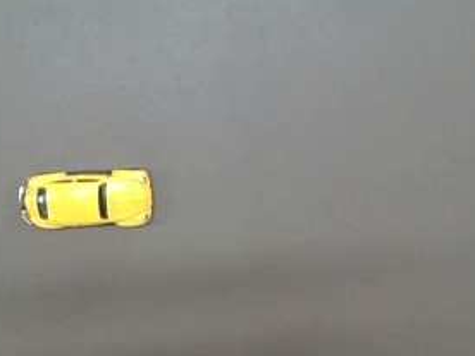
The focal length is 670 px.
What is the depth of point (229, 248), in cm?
57.8
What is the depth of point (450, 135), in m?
0.56
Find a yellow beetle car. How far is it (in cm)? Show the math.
Location: (97, 196)
Endpoints: (19, 200), (152, 197)
Apparent span = sqrt((152 - 19)**2 + (200 - 197)**2) = 133 px
Actual span ~ 11.0 cm
Depth = focal length * actual span / apparent span = 670 * 11.0 / 133 = 55.4 cm
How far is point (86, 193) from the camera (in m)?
0.54
